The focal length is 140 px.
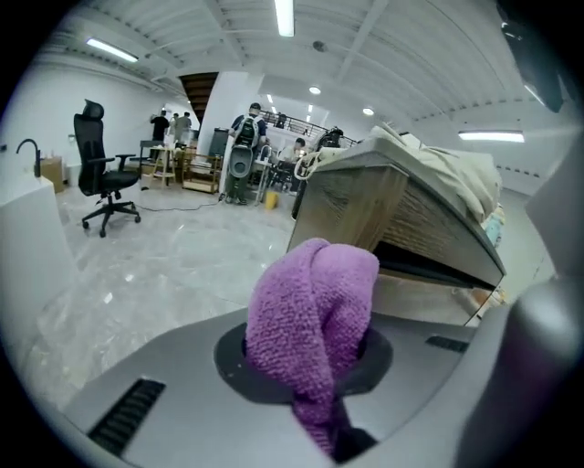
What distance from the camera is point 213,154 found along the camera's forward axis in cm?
249.2

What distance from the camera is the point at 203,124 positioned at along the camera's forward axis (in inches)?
84.01

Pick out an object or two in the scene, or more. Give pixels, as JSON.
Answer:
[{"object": "cloth", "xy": [315, 302]}]

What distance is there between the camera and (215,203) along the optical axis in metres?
1.939

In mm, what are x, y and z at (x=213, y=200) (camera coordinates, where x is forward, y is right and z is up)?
(2006, -1264, 519)

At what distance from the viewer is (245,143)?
176.4 cm

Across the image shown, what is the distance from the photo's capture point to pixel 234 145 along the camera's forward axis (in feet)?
5.612

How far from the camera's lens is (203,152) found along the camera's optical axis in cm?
242.2

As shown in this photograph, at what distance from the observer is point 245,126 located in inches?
64.54

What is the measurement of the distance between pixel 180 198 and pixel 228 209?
79.9 cm

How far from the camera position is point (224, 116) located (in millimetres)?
2145

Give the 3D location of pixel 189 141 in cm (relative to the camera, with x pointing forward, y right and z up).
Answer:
(280.2, -280.4, 248.8)
